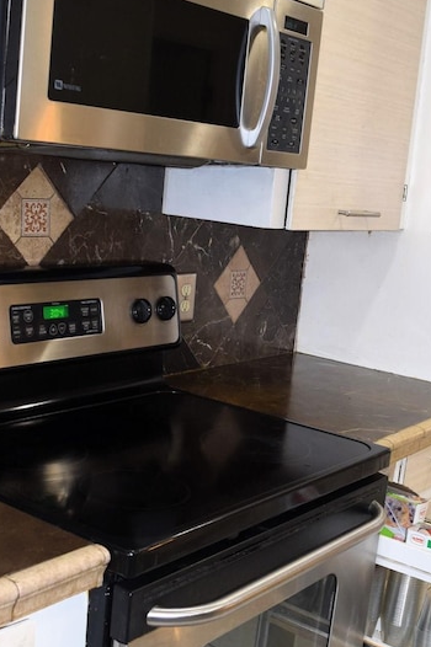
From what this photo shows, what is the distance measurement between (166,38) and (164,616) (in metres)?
0.90

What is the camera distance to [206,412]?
1931 millimetres

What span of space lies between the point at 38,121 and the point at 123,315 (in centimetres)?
66

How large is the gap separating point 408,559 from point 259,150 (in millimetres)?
824

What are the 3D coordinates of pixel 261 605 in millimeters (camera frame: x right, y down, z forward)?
(74, 450, 1487)

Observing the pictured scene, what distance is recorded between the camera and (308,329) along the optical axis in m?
2.71

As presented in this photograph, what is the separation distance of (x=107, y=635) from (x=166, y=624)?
8cm

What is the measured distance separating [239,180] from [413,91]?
0.68m

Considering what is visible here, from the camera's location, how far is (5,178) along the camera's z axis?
1.73 metres

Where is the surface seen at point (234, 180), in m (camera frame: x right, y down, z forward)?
(0.04, -0.31, 2.03)

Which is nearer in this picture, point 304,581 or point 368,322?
point 304,581

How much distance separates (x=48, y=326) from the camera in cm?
175

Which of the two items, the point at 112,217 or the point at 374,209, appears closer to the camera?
the point at 112,217

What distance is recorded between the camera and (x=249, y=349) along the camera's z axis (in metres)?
2.52

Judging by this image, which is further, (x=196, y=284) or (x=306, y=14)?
(x=196, y=284)

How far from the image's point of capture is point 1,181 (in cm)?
172

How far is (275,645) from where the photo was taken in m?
1.61

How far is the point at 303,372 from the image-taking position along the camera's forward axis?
247 cm

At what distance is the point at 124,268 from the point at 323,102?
22.6 inches

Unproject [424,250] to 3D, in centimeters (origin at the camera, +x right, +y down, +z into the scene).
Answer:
(55, -19, 250)

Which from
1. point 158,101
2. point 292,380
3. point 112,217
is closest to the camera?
point 158,101

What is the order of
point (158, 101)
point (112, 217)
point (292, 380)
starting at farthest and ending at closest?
point (292, 380) → point (112, 217) → point (158, 101)

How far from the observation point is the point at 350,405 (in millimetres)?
2174
